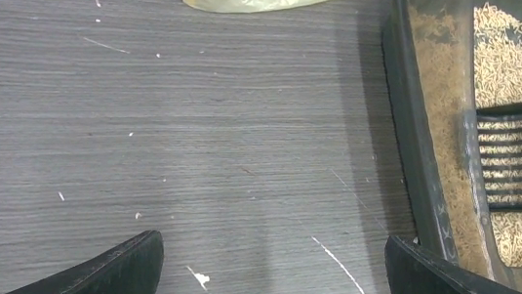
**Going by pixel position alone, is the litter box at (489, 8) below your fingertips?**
No.

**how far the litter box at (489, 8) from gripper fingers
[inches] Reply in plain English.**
My estimate: 15.8 inches.

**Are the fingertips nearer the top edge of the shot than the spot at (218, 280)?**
Yes.

